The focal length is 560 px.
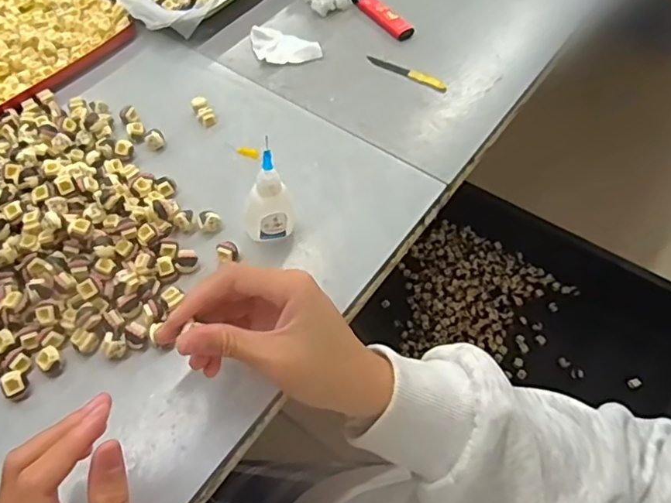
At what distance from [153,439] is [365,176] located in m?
0.254

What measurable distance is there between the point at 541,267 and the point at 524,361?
0.202m

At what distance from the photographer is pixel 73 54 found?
1.613 ft

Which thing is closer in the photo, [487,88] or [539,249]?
[487,88]

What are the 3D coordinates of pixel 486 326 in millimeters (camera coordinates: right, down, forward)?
(261, 129, 1077)

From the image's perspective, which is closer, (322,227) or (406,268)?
(322,227)

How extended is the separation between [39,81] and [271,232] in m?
0.276

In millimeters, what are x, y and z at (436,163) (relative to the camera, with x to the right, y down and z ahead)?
(79, -74, 470)

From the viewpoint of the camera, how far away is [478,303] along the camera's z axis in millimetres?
1089

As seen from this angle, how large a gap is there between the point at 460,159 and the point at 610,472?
24.0 cm

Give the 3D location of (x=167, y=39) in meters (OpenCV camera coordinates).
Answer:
(-0.165, -0.210, 0.516)

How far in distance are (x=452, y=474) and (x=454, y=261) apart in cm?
81.5

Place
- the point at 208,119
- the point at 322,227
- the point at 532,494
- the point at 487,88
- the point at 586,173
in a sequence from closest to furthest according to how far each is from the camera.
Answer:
1. the point at 532,494
2. the point at 322,227
3. the point at 208,119
4. the point at 487,88
5. the point at 586,173

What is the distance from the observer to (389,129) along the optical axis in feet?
1.605

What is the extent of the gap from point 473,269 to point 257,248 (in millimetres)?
780

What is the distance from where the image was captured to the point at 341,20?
0.567 metres

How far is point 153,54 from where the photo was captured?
50.7cm

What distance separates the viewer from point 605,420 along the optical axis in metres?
0.369

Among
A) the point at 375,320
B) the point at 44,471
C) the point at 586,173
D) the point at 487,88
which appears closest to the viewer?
the point at 44,471

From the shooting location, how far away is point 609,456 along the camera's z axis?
35.7 cm

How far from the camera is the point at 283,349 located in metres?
0.312

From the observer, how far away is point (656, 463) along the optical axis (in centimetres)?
36.9

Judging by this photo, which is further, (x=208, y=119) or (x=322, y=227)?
(x=208, y=119)
